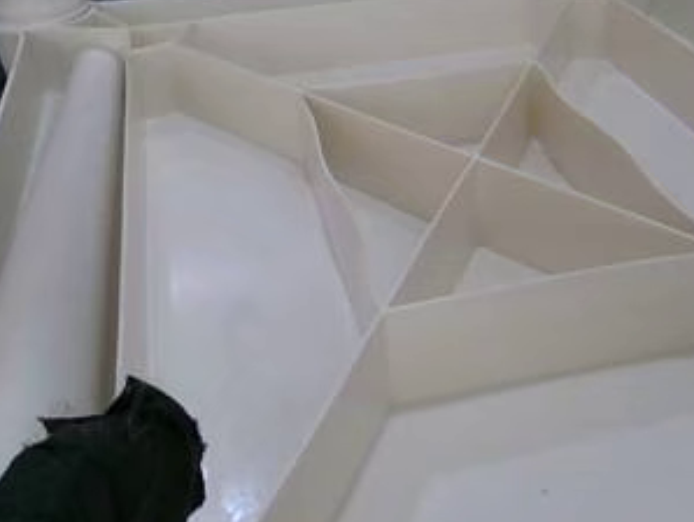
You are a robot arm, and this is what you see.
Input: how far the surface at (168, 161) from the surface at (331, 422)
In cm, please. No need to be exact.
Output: 21 centimetres.
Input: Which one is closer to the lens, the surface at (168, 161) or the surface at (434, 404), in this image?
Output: The surface at (434, 404).
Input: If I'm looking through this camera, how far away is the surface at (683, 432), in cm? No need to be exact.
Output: 23 centimetres.
